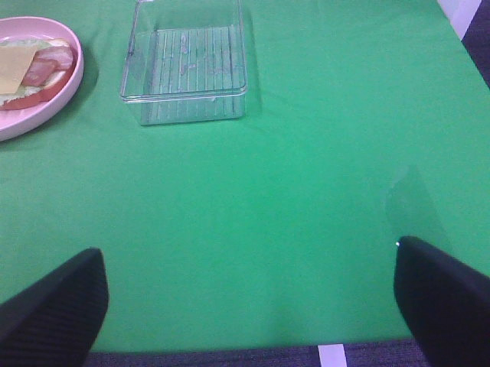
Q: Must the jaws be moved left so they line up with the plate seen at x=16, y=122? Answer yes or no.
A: Yes
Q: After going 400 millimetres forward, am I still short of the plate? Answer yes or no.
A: No
